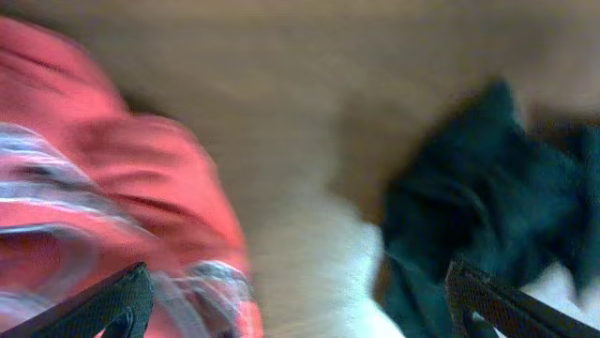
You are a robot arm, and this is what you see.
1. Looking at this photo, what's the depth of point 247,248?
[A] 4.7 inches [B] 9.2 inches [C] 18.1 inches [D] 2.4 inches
B
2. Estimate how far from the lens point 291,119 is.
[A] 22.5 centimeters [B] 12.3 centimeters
A
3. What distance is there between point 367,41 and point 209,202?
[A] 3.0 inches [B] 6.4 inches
B
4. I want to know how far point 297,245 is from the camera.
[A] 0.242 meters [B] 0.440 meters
A
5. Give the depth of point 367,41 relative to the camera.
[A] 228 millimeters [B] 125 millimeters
A
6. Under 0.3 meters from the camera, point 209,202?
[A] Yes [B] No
A
